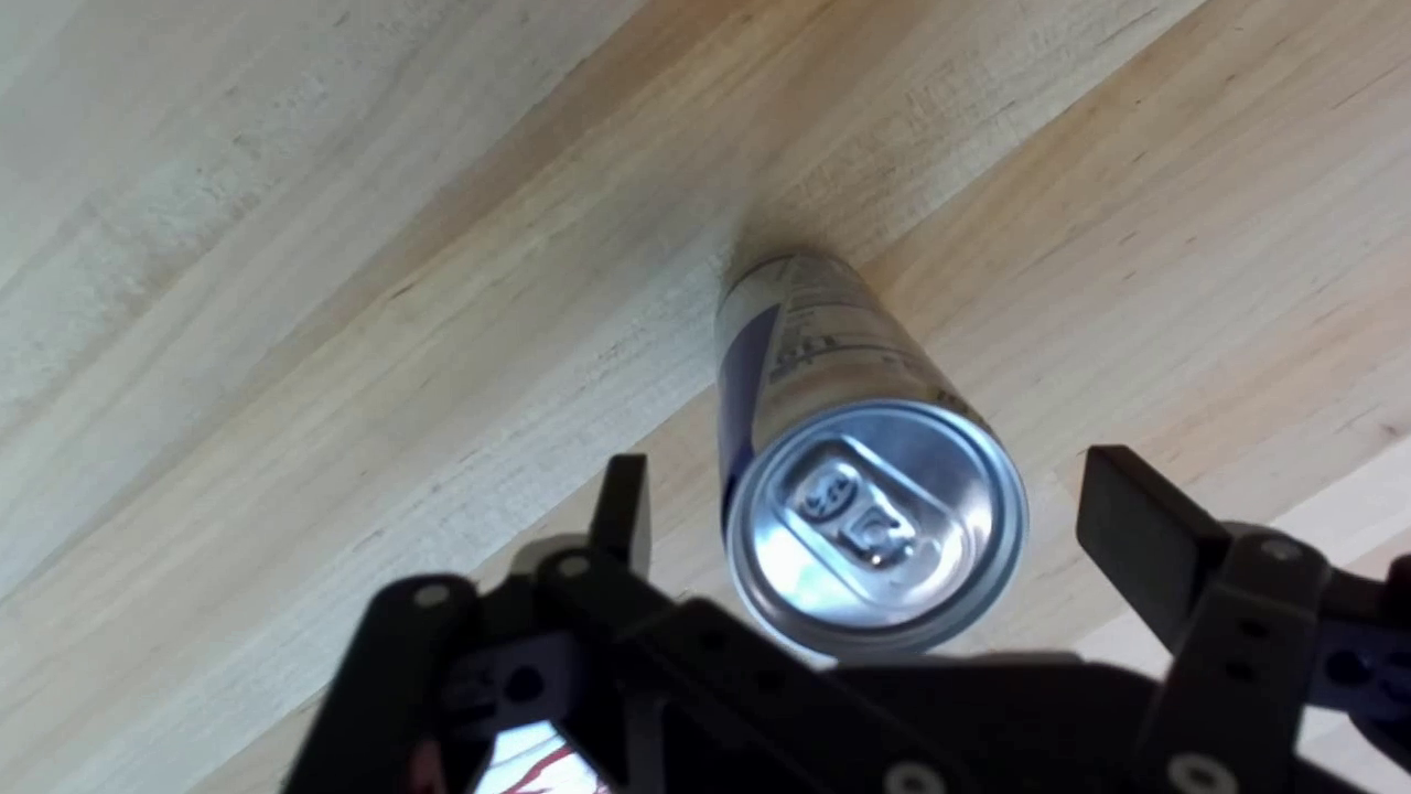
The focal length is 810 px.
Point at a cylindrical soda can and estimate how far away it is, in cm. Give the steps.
Pixel: (874, 508)
Opposite edges: (720, 460), (1002, 448)
Size in the image = √((1002 − 720)² + (460 − 448)²) = 282 px
True size ≈ 5.1 cm
Depth = focal length × true size / size in the image = 810 × 5.1 / 282 = 14.6 cm
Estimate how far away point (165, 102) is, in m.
0.239
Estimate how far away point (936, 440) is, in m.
0.137
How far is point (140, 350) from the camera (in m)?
0.265
